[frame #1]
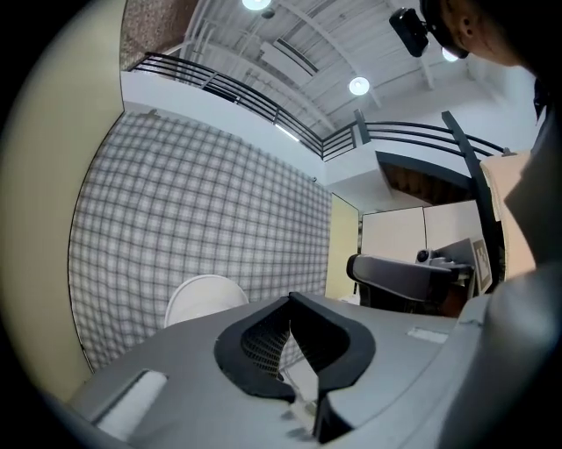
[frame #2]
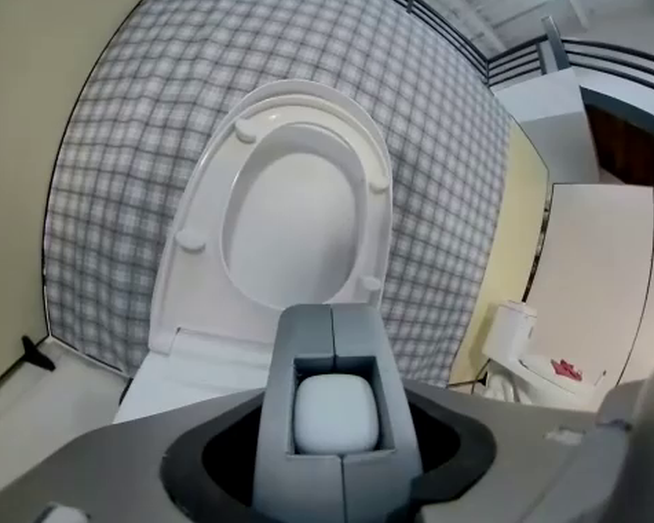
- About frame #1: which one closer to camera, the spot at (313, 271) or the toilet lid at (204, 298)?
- The toilet lid at (204, 298)
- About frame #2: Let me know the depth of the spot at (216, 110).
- 46.8 centimeters
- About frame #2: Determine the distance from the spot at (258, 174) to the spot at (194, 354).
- 30.6 centimeters
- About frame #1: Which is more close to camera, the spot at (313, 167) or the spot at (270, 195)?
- The spot at (270, 195)
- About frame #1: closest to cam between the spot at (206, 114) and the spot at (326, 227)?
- The spot at (206, 114)
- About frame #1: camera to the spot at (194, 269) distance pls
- 58.4 centimeters
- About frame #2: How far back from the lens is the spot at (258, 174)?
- 33.7 centimeters
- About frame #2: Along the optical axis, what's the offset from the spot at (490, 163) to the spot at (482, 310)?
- 17.6 centimeters
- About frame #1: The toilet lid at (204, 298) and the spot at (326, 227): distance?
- 112.1 centimeters
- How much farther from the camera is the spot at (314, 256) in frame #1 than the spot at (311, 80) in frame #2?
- 60.9 centimeters
